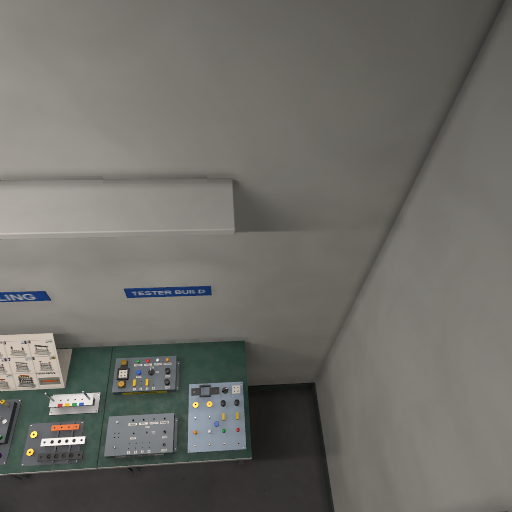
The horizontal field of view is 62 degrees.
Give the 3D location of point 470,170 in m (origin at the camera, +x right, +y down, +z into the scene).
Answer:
(0.505, -0.201, 1.006)

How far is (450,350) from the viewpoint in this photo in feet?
3.654

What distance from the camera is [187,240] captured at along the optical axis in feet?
4.753

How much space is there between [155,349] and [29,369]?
21.71 inches

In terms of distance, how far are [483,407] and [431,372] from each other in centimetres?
24.1

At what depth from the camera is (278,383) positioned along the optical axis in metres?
2.727

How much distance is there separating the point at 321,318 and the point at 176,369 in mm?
726

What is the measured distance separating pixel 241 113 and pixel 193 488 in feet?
7.296

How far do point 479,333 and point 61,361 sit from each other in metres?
1.807

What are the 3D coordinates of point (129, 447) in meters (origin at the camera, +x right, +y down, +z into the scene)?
(-0.530, 0.803, 1.790)

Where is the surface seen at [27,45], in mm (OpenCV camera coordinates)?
(-470, -433, 879)

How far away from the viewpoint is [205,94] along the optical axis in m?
1.000

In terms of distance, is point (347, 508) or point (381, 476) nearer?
point (381, 476)

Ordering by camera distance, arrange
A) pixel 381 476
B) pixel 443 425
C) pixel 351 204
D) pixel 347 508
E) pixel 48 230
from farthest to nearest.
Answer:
1. pixel 347 508
2. pixel 381 476
3. pixel 351 204
4. pixel 443 425
5. pixel 48 230

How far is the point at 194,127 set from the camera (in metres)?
1.074

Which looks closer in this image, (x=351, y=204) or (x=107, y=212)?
(x=107, y=212)

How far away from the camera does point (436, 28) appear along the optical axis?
2.983ft

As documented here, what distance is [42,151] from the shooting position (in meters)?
1.102

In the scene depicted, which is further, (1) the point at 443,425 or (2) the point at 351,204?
(2) the point at 351,204

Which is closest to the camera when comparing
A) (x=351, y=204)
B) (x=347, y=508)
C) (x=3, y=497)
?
(x=351, y=204)

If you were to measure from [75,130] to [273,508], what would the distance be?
7.485ft

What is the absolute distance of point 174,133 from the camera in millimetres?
1084

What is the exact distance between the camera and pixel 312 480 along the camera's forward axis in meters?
2.517
